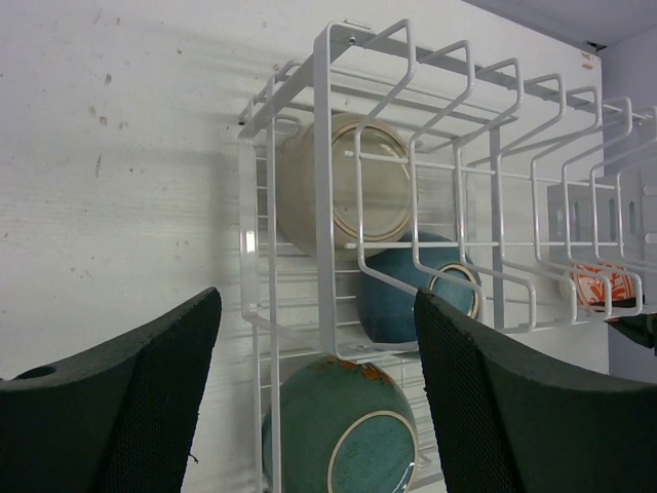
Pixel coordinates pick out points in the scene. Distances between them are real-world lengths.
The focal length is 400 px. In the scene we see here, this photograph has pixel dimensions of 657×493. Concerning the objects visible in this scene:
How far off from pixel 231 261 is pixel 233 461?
19.8cm

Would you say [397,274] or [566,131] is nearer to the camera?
[397,274]

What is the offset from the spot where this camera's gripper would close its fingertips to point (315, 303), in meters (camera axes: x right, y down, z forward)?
(-0.013, 0.033, 0.282)

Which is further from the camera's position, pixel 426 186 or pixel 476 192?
pixel 476 192

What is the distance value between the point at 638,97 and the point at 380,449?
777 millimetres

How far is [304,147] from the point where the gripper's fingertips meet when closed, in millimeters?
223

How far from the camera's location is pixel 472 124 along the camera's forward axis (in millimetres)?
564

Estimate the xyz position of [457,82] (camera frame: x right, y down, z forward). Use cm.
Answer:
(16.9, -23.1, 55.0)

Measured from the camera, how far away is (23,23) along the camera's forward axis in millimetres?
323

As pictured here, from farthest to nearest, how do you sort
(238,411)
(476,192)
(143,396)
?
(476,192)
(238,411)
(143,396)

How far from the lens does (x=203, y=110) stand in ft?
1.276

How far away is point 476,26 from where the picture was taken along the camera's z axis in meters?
0.574

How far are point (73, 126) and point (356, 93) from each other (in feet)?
0.953

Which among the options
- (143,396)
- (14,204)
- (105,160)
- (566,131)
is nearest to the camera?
(143,396)

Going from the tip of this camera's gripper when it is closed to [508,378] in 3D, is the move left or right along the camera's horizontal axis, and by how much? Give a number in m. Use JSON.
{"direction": "right", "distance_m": 0.041}

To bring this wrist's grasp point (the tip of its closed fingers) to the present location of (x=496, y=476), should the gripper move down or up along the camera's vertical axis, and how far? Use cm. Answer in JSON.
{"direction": "down", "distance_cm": 2.0}

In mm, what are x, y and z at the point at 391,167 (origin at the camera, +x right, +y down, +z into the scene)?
(51, -74, 365)

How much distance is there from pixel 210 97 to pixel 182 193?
10.1 centimetres

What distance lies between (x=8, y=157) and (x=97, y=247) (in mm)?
94

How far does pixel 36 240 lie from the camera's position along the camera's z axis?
12.70 inches

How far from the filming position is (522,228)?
0.609 metres

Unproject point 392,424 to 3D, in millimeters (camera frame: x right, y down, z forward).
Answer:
(49, 149, 340)

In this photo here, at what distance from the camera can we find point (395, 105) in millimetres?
499

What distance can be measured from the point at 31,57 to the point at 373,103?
0.333m

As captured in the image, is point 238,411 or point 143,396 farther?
point 238,411

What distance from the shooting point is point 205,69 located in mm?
391

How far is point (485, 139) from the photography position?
577 mm
